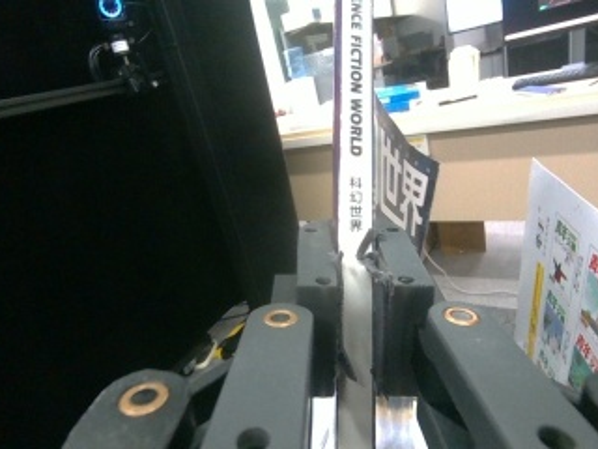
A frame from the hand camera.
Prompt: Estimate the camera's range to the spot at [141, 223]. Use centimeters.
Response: 128.7

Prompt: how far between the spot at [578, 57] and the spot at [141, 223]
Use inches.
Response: 67.8

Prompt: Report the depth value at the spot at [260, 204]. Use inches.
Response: 55.6

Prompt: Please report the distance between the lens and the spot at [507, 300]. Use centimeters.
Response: 151.7

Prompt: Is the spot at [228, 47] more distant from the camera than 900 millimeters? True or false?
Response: True

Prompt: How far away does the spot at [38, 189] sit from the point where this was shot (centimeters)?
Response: 104.9

